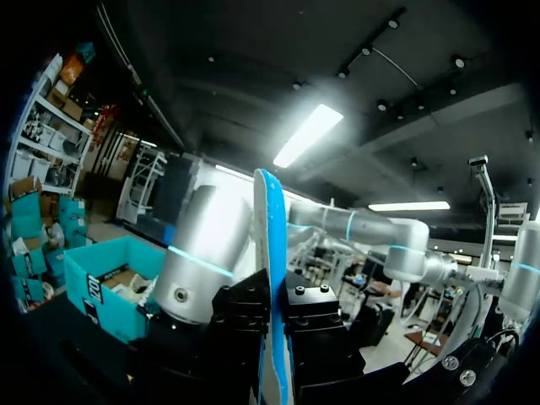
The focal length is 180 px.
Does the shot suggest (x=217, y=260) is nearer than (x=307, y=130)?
Yes

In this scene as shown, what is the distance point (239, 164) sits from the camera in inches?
181.64

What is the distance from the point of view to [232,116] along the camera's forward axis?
3.072 m

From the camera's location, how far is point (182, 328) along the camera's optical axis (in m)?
0.159

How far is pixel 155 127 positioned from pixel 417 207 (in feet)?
20.973

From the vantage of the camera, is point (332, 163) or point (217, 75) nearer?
point (217, 75)

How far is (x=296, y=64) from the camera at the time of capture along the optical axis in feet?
5.306

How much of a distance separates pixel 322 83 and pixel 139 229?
2.513m

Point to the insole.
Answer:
(271, 253)

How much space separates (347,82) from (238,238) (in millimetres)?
2260

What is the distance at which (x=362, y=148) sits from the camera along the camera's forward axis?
248.3cm

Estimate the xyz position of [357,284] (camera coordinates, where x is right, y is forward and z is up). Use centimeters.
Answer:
(105.1, 196.8, -98.7)

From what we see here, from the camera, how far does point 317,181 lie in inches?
182.74

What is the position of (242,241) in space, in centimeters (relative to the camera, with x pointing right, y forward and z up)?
(-4.3, 23.1, -4.5)

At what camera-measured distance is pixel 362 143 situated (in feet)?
7.954

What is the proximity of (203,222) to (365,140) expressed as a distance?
2.803m

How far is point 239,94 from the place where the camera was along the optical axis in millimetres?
2420

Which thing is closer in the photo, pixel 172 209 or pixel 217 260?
pixel 217 260
